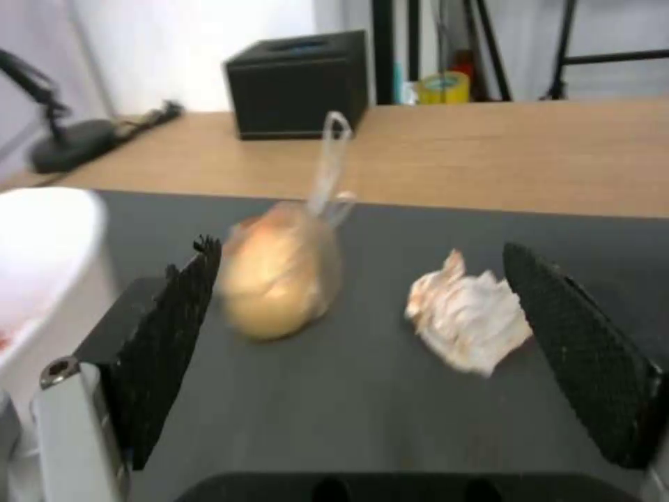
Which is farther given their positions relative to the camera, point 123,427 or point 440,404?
point 440,404

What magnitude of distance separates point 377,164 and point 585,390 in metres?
0.347

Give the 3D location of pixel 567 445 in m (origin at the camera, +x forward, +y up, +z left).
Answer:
(0.178, -0.077, -0.122)

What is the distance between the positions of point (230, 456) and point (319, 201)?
17.9 cm

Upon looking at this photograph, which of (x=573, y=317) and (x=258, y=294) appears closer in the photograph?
(x=573, y=317)

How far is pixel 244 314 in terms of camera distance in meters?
0.239

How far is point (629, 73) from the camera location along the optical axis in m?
2.242

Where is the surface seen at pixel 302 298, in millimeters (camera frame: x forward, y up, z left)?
(244, -25, 24)

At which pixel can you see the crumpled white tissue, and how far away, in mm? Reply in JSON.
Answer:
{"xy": [471, 327], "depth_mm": 215}

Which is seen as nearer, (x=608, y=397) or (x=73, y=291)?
(x=608, y=397)

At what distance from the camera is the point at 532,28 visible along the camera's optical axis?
7.492 feet

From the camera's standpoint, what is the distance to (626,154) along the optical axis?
14.18 inches

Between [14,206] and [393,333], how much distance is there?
0.288 m

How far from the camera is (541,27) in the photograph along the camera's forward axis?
2.264m

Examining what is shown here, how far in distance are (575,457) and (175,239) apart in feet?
1.184

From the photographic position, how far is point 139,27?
26.75 inches

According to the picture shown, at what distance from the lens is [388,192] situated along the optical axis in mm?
365

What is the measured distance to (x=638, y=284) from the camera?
0.242m
